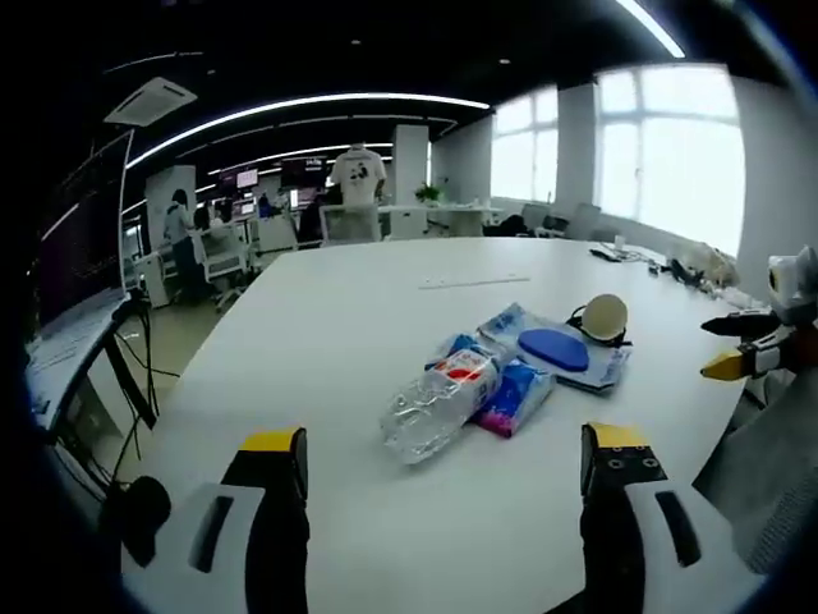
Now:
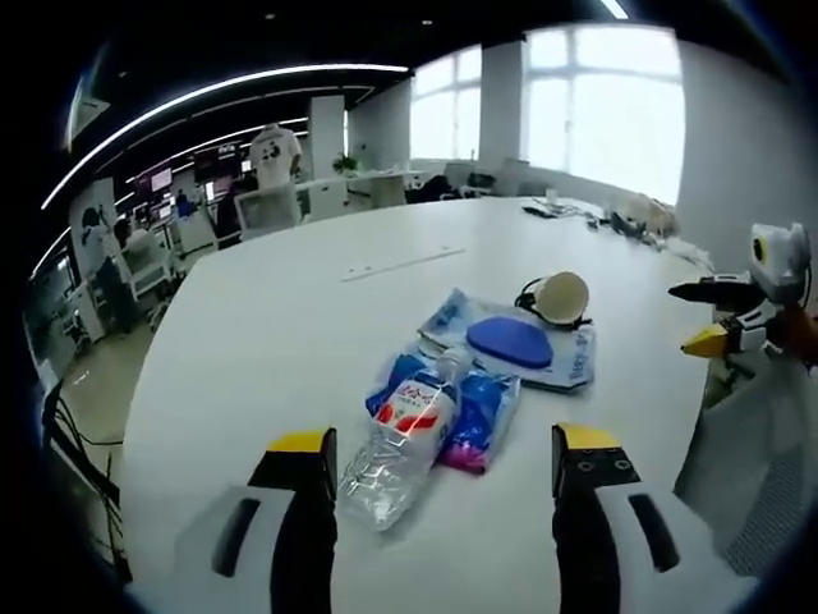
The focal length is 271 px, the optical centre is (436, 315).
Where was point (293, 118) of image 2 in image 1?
[378, 142]
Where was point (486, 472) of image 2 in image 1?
[513, 436]
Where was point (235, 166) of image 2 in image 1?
[320, 180]
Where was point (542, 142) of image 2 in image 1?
[614, 189]
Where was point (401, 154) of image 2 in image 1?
[482, 190]
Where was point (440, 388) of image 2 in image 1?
[488, 357]
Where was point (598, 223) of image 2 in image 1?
[660, 269]
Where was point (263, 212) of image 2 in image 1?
[346, 227]
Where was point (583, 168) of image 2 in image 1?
[651, 217]
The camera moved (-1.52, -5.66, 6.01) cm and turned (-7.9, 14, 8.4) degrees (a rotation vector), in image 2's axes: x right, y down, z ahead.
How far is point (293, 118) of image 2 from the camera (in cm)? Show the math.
Match in image 1: (378, 142)
Lens distortion: too large to triangulate
Depth ≈ 398.3 cm
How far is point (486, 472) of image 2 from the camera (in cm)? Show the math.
Match in image 1: (513, 436)
Lens distortion: too large to triangulate
Depth ≈ 19.8 cm
